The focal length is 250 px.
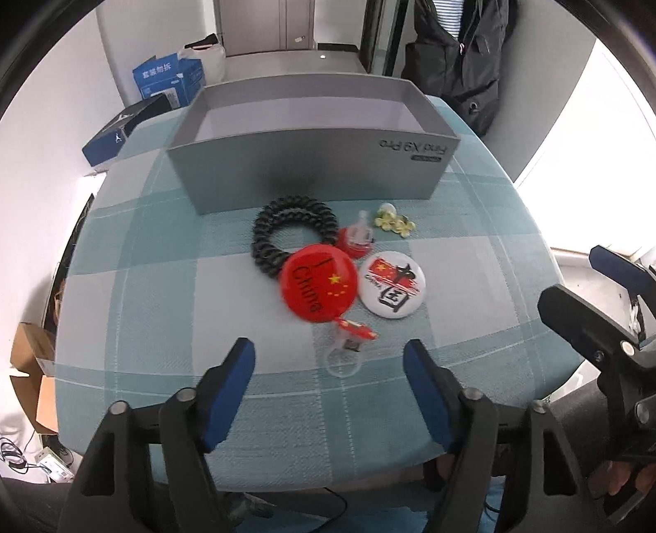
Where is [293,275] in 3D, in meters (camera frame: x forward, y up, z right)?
(0.130, -0.005, -0.018)

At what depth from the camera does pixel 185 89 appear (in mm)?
853

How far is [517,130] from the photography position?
1.047 ft

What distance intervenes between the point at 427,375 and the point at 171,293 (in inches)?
5.84

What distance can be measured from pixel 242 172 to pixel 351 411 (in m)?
0.15

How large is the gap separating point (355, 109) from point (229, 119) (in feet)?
0.37

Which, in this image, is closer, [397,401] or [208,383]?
[208,383]

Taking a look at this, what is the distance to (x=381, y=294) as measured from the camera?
0.467 ft

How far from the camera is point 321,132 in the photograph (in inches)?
4.91

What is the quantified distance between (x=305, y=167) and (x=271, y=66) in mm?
1870

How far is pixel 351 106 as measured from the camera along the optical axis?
0.20m

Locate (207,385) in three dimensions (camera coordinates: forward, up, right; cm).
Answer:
(7.3, -4.0, -4.1)

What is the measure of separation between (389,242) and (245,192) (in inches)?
3.95

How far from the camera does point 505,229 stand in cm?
17.9

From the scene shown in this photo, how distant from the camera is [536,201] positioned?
396mm

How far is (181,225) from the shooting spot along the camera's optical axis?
0.16 m

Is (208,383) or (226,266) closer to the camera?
(208,383)

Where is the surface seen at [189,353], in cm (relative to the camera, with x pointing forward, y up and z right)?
(12.3, -4.8, -7.9)

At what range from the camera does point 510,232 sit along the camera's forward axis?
0.582ft

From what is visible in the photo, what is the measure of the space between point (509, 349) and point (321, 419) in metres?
0.13

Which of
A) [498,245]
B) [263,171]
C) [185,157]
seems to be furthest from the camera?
[498,245]

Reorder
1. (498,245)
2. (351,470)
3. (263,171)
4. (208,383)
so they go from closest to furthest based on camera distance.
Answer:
(208,383) → (351,470) → (263,171) → (498,245)
